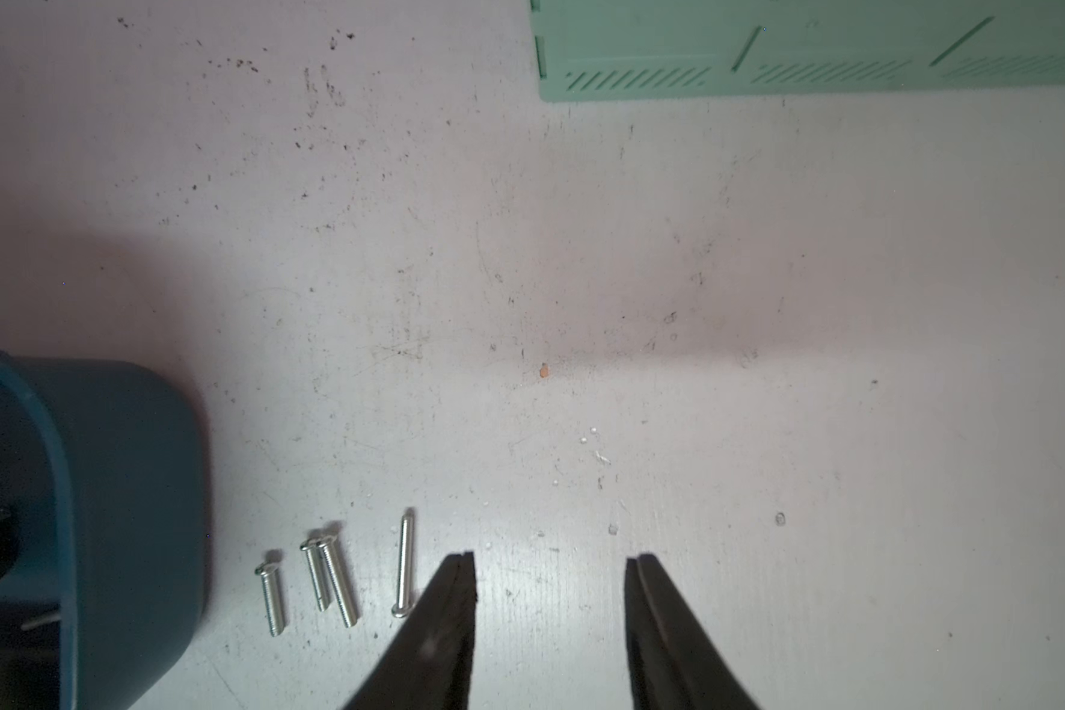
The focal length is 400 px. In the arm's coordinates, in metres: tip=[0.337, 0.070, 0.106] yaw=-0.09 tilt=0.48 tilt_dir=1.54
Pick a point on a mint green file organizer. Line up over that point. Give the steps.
Mint green file organizer: pixel (844, 50)
Spot straight below the gripper: (567, 466)
Offset right in the picture ≈ 0.109 m
Offset up in the picture ≈ 0.162 m
Picture right, in the arm's axes = (cos(yaw), sin(yaw)) = (cos(-0.09), sin(-0.09)) = (0.996, -0.090)
Picture up, in the arm's axes = (-sin(yaw), cos(yaw)) = (0.090, 0.996)
Move = offset right × picture right + offset up × picture up = 0.109 × (0.996, -0.090) + 0.162 × (0.090, 0.996) = (0.123, 0.152) m
New position = tip + move = (0.337, 0.070) + (0.123, 0.152) = (0.460, 0.222) m
Length of the move = √(0.123² + 0.152²) = 0.196 m
Lined up already (within 0.02 m)? 0.196 ≥ 0.02, so no
